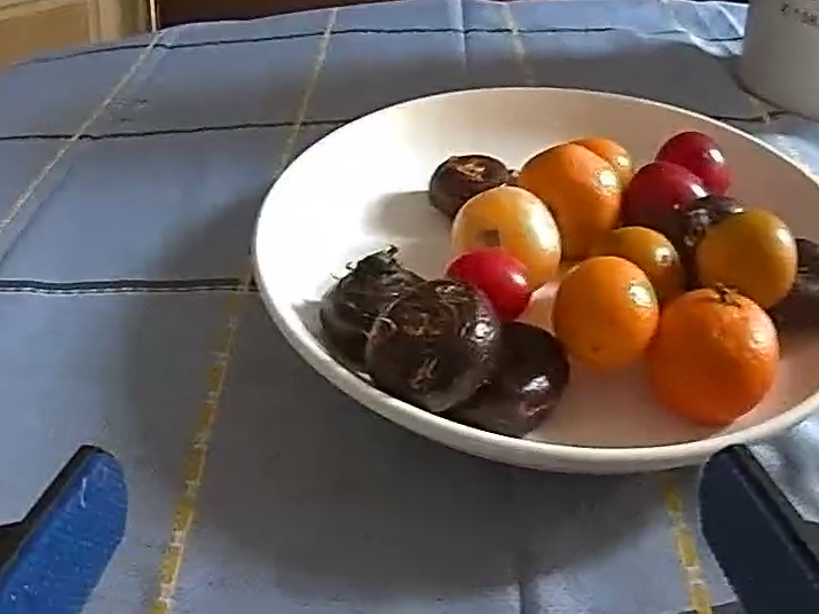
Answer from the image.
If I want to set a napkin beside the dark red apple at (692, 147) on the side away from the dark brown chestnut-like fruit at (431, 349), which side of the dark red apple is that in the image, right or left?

right

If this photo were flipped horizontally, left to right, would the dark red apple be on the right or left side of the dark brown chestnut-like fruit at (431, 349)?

left

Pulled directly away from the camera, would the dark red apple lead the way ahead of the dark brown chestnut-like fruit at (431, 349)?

yes

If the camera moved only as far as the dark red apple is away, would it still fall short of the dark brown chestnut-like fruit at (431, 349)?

no

